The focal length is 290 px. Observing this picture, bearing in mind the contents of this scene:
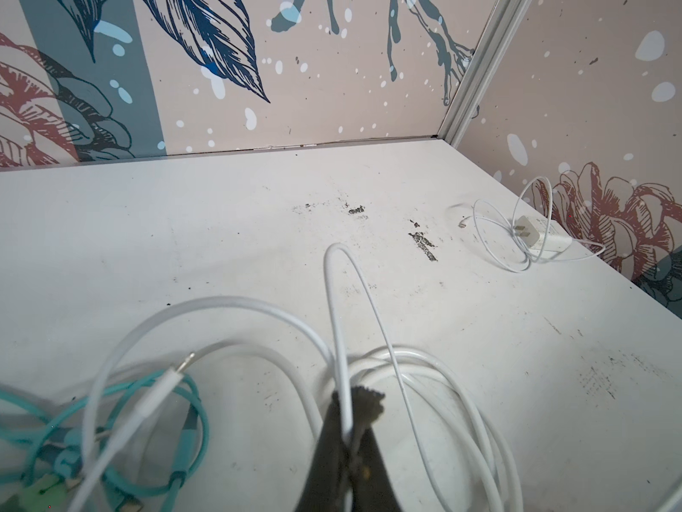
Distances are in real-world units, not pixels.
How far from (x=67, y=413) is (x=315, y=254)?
0.657ft

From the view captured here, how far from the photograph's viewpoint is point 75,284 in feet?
0.71

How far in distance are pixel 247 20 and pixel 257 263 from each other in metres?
0.28

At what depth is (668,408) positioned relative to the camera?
27.6 centimetres

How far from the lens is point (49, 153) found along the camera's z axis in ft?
1.02

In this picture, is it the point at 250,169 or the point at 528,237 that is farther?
the point at 528,237

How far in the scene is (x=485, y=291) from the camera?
1.060ft

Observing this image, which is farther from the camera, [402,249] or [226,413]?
[402,249]

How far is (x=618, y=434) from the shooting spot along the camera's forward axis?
244 mm

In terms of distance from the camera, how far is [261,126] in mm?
424

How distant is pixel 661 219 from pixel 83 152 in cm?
78.3

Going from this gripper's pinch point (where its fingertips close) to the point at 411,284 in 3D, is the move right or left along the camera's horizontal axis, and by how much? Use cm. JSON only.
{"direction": "right", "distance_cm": 7.3}

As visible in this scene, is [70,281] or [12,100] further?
[12,100]

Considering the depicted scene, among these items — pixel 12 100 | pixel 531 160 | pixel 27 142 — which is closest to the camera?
pixel 12 100

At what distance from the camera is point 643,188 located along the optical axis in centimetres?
43.1

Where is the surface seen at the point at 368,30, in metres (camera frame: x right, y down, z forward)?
(0.041, -0.315, 0.423)

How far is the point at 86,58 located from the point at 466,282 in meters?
0.45

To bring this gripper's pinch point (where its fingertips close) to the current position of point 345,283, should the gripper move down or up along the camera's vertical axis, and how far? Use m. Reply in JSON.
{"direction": "up", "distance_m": 0.024}

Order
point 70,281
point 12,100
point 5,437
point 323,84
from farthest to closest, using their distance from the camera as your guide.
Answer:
point 323,84, point 12,100, point 70,281, point 5,437

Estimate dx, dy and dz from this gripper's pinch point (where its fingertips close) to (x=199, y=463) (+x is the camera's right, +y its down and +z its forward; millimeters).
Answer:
(-80, 60, 69)

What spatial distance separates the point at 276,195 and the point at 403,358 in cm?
22.1

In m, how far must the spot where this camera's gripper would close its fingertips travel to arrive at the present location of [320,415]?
0.11

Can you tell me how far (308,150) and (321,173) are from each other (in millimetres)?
57

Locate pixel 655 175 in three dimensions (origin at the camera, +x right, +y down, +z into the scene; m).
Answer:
(0.466, -0.111, 0.417)

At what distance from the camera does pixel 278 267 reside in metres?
0.27

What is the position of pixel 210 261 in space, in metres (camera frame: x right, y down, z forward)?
(-0.116, 0.004, 0.259)

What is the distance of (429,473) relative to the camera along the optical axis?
0.621 ft
